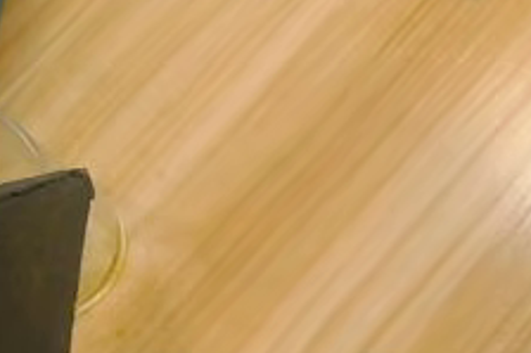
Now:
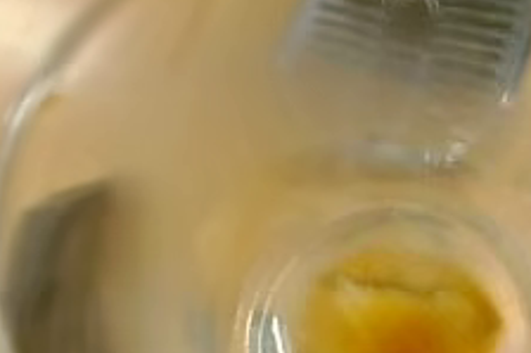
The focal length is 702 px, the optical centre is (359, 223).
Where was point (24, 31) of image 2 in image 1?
out of view
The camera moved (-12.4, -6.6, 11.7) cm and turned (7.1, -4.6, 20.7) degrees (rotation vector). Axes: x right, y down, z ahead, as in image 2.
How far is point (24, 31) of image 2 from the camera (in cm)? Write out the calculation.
Match in image 1: out of view, so can't triangulate
Depth ~ 31.2 cm
